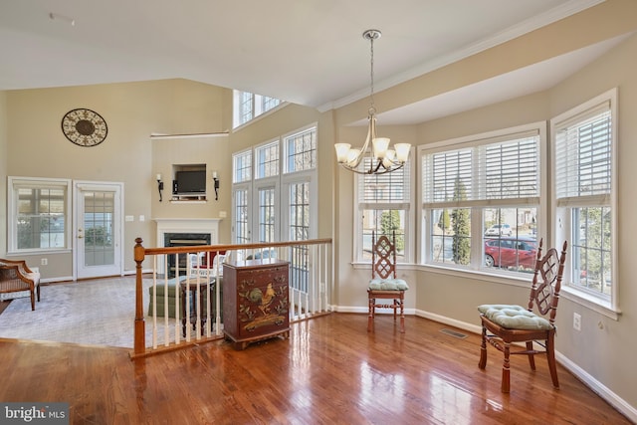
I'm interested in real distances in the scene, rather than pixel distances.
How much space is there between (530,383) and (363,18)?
3052 millimetres

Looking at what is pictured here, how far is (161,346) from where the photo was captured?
3.07 m

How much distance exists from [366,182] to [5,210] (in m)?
6.55

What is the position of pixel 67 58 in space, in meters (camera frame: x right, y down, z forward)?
(-2.34, -1.44, 3.03)

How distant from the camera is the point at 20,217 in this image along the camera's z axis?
6.15 meters

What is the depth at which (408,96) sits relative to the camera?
134 inches

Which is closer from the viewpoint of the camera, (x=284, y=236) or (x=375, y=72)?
(x=375, y=72)

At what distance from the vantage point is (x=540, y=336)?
2.38m

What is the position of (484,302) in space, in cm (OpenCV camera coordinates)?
(177, 96, 346)

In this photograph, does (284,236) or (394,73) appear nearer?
(394,73)

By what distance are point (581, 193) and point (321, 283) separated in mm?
2951

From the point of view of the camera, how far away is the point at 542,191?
3.04m

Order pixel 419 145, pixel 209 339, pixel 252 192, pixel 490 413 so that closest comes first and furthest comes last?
1. pixel 490 413
2. pixel 209 339
3. pixel 419 145
4. pixel 252 192

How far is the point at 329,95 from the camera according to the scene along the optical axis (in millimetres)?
4059

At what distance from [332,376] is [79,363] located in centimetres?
215

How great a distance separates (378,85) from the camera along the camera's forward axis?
12.0 feet

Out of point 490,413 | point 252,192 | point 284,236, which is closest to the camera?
point 490,413

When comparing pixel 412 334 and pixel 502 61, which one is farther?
pixel 412 334

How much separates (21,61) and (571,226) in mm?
5245

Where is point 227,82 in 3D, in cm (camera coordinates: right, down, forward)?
(-100, -143, 357)

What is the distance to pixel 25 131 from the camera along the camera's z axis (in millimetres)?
6160

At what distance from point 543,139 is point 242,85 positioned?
313 centimetres

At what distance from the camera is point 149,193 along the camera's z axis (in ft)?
24.4
